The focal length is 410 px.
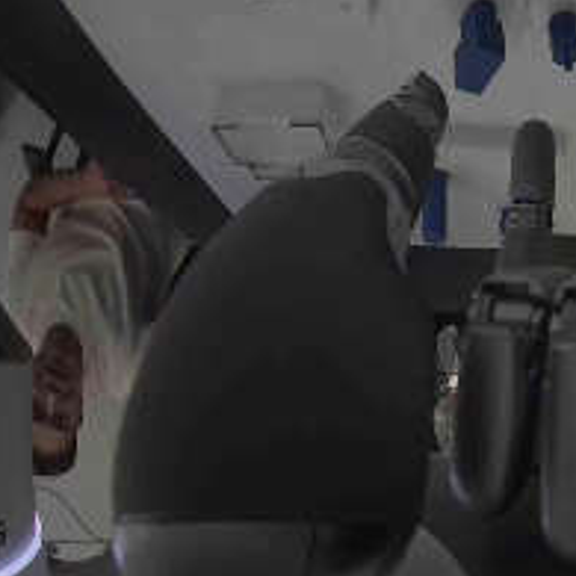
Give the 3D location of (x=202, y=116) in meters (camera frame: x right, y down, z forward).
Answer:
(-0.059, -0.085, 0.253)

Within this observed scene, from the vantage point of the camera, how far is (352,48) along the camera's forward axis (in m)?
0.177

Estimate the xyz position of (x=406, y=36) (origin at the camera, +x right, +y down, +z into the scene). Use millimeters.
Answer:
(49, -93, 162)

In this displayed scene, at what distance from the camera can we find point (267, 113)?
211 millimetres

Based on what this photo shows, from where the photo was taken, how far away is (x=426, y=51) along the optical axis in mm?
166

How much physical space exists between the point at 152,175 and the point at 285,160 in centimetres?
16.2

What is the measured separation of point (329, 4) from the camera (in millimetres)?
148

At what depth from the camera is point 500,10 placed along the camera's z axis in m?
0.124

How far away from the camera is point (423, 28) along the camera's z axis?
5.64 inches

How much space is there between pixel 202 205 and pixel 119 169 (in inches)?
3.26

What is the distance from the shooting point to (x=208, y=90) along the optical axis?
226 millimetres

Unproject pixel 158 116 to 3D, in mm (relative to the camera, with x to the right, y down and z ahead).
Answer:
(-93, -88, 263)

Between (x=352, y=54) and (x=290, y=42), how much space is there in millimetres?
31

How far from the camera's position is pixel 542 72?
15.2 cm

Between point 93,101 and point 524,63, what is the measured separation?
0.278 metres

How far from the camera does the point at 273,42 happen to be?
183mm

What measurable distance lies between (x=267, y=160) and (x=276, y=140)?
2.6 centimetres

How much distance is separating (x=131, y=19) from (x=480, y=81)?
17.1 cm
